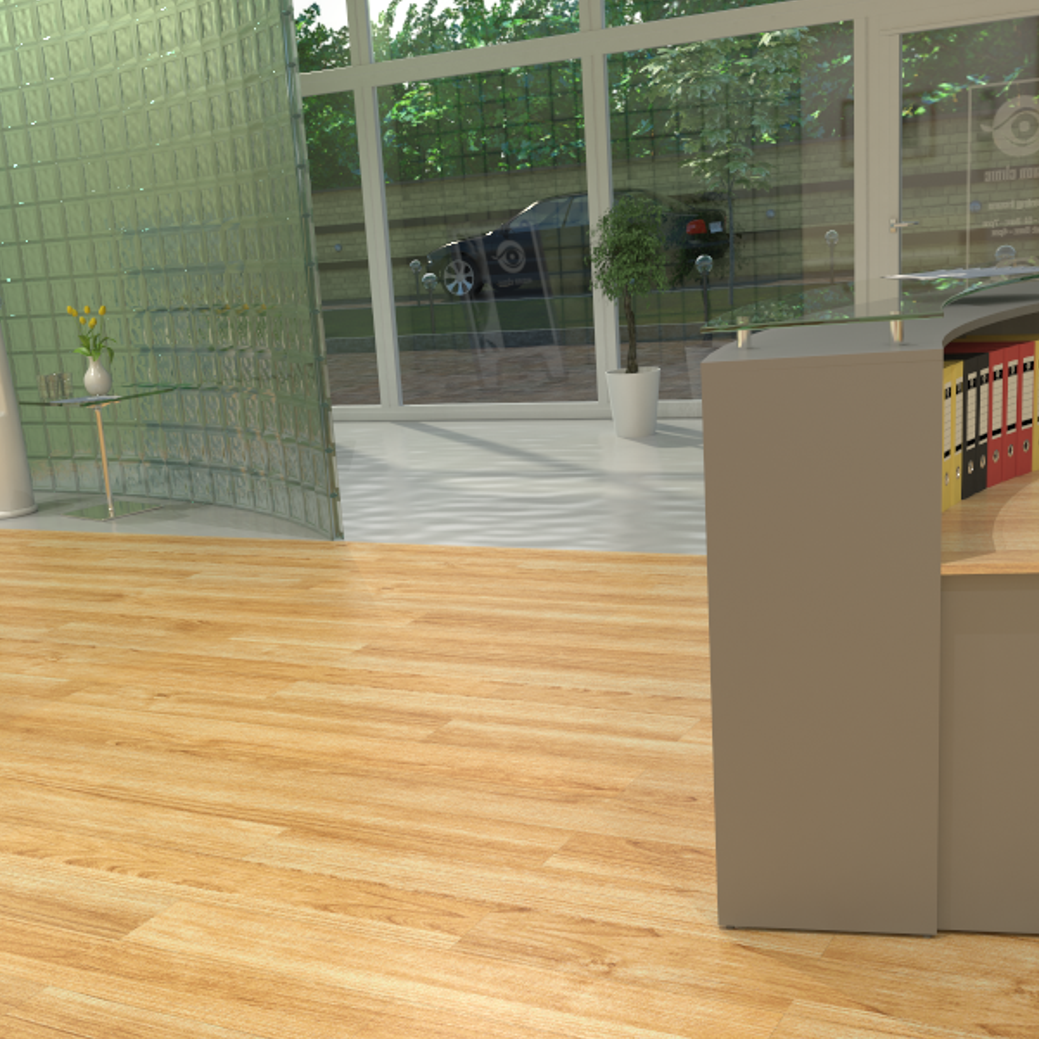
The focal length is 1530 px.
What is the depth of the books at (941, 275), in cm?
339.6
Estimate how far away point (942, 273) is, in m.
3.390
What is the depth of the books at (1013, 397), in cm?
338.2
